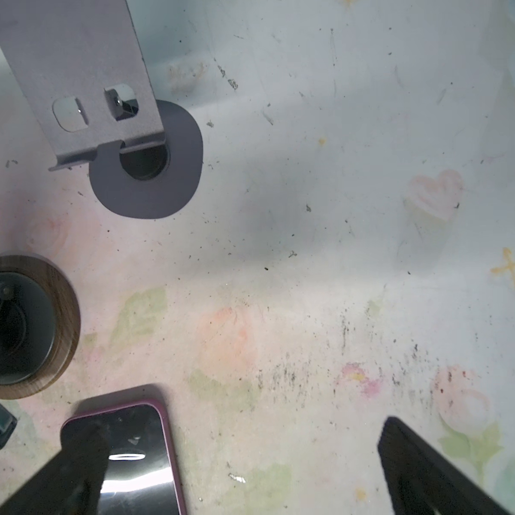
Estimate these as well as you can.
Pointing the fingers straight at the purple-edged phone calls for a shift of 0.06 m left and 0.11 m down.
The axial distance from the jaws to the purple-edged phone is 0.05 m.
